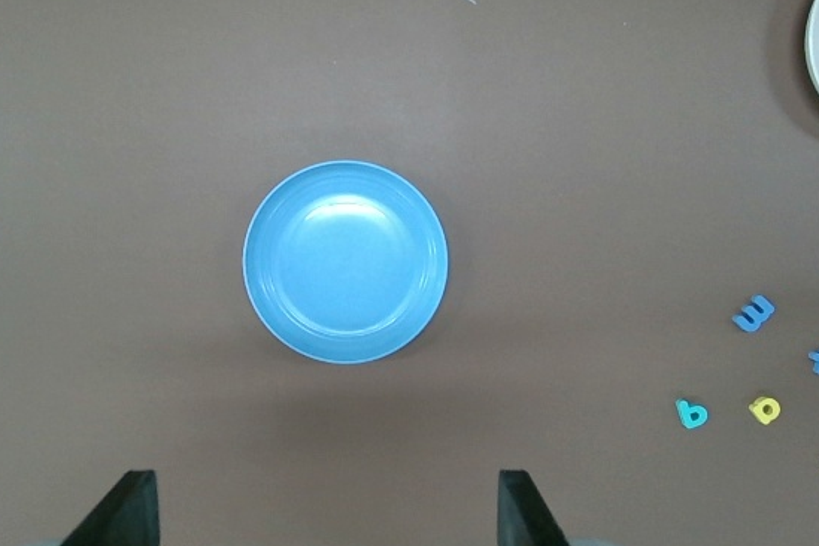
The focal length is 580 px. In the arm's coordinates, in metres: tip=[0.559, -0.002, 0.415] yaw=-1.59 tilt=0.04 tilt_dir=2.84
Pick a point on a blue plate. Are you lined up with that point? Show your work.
Blue plate: at (346, 246)
Where the gripper would land: (360, 275)
Gap right in the image ≈ -0.013 m
Gap up in the image ≈ 0.029 m
Image right, in the arm's axes = (cos(yaw), sin(yaw)) = (cos(-1.59), sin(-1.59)) = (-0.019, -1.000)
Image up, in the arm's axes = (-sin(yaw), cos(yaw)) = (1.000, -0.019)
Move = gap right × image right + gap up × image up = -0.013 × (-0.019, -1.000) + 0.029 × (1.000, -0.019) = (0.029, 0.012) m
New position = tip + move = (0.559, -0.002) + (0.029, 0.012) = (0.588, 0.010) m
Distance to move = √(0.029² + 0.012²) = 0.031 m
Lined up (within 0.02 m)? 0.031 ≥ 0.02, so no
